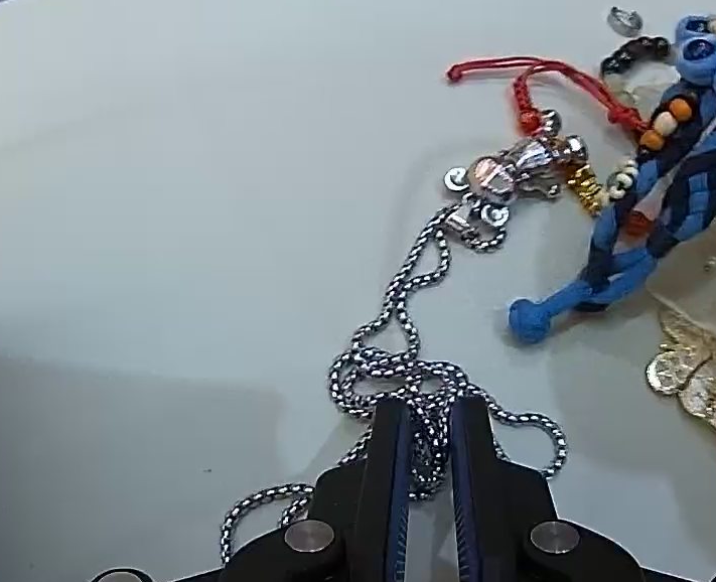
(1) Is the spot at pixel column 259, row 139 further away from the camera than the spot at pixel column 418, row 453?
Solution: yes
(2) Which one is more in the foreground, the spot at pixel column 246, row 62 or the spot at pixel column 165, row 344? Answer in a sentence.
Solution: Looking at the spot at pixel column 246, row 62 and the spot at pixel column 165, row 344, the camera sits closer to the spot at pixel column 165, row 344.
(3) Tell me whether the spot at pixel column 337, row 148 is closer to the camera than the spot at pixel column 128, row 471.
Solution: no
